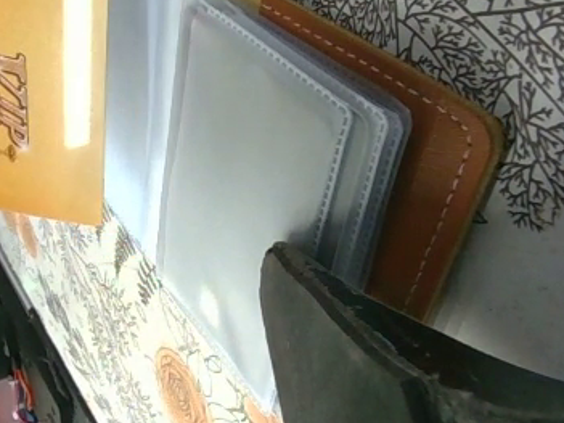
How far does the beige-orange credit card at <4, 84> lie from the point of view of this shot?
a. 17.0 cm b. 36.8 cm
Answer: a
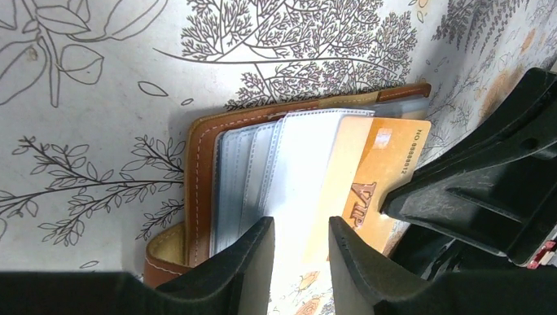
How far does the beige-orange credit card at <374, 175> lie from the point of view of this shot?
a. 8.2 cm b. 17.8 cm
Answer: b
